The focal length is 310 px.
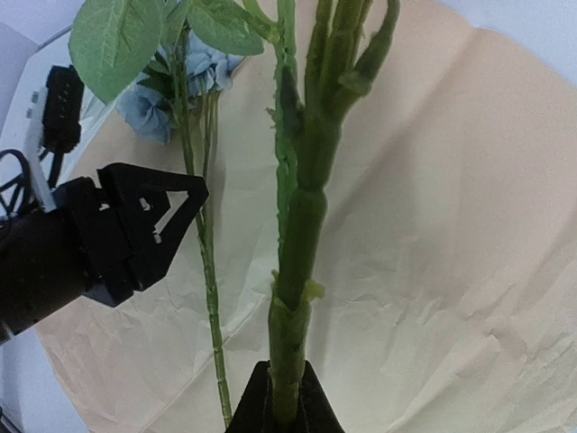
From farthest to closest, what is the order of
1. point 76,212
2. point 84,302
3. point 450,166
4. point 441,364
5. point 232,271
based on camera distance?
point 84,302 → point 232,271 → point 450,166 → point 441,364 → point 76,212

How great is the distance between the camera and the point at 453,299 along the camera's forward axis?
0.589 feet

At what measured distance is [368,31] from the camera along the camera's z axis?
230 millimetres

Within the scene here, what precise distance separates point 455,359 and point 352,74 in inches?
7.53

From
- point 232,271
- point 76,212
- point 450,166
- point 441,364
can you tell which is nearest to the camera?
point 76,212

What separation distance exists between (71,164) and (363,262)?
1.130 ft

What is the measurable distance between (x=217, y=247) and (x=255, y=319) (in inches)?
2.46

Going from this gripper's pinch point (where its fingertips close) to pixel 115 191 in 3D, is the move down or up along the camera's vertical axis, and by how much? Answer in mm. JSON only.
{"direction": "up", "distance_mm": 64}

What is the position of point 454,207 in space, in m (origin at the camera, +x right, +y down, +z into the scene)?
(0.118, -0.007, 0.189)

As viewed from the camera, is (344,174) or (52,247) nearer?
(52,247)

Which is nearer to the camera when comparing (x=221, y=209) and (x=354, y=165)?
(x=354, y=165)

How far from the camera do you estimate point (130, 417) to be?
0.24 meters

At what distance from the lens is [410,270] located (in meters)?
0.19

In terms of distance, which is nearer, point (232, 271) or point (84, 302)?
point (232, 271)

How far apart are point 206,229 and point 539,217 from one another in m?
0.25

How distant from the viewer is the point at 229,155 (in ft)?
0.81

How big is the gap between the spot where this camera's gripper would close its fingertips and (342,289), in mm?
116

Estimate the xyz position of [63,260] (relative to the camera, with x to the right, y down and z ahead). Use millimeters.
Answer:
(-112, 22, 132)

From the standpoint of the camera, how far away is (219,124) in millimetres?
256

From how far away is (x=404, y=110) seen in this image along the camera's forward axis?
0.21 m

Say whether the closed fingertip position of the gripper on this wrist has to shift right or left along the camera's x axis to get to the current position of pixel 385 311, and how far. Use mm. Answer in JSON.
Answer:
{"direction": "right", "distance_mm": 66}

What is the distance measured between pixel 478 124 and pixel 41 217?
0.29m

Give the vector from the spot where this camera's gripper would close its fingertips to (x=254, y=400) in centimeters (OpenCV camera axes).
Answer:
(-0.9, -0.5, -2.5)

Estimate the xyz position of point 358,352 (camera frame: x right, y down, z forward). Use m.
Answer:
(0.052, 0.091, 0.192)

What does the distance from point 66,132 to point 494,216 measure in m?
0.28

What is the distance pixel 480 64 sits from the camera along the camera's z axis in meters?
0.20

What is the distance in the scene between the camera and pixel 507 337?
0.16 meters
